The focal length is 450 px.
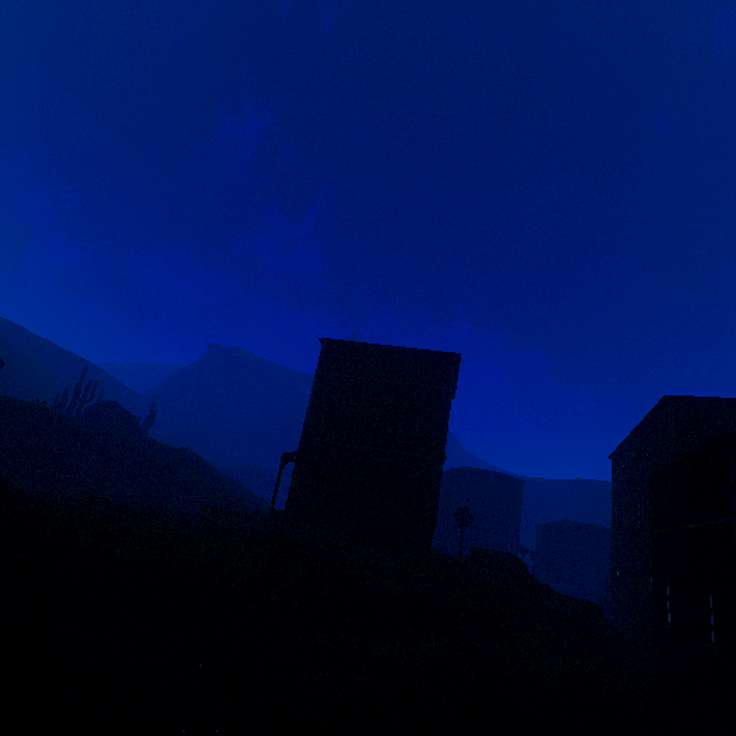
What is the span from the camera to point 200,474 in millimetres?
39185

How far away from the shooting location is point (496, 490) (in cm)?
4937

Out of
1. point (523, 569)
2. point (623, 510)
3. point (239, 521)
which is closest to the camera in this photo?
point (239, 521)

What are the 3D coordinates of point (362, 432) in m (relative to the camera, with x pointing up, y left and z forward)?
(-3.60, 0.31, 24.95)

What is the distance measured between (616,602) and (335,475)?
1981 cm

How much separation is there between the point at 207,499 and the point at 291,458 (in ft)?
55.4

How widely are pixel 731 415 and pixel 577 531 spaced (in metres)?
35.1

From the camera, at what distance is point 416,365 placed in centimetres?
2594

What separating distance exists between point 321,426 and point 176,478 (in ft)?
58.9

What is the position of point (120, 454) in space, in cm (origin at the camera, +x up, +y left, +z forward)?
(-677, 1926, 3520)

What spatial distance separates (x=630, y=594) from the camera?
78.9ft

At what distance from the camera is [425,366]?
25825 mm

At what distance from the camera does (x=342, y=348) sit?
88.4 ft

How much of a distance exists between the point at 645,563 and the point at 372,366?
17.5 m

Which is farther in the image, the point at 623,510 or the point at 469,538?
the point at 469,538

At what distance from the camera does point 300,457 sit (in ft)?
74.4

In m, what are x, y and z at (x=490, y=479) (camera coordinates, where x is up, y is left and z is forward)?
(-12.65, -13.93, 49.77)

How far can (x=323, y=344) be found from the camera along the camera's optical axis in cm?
2722

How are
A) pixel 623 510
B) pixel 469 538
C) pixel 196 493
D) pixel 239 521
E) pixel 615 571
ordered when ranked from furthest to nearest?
pixel 469 538 > pixel 196 493 > pixel 615 571 > pixel 623 510 > pixel 239 521

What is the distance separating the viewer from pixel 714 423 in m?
19.1

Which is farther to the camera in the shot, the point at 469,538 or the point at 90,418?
the point at 469,538

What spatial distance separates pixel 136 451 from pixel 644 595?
1432 inches

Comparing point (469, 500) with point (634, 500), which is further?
point (469, 500)
